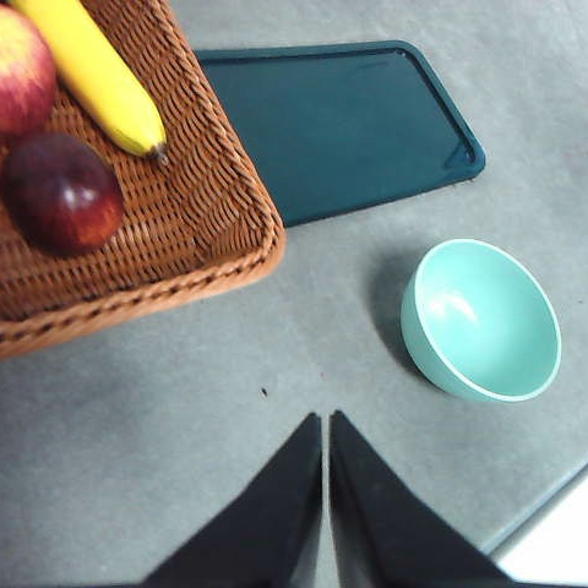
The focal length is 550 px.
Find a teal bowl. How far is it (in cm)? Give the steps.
Position in the image: (479, 321)
Opposite edges: (401, 320), (556, 320)
Size in pixels = 556 − 401 = 155 px
True size ≈ 11.7 cm
Distance = focal length × true size ÷ size in pixels = 550 × 11.7 ÷ 155 = 41.5 cm
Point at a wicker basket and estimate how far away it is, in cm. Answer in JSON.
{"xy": [201, 233], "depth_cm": 36.5}
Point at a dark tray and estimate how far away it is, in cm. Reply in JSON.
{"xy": [348, 128], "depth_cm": 48.5}
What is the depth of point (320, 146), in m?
0.46
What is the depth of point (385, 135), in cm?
50.0
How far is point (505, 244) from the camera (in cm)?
51.1
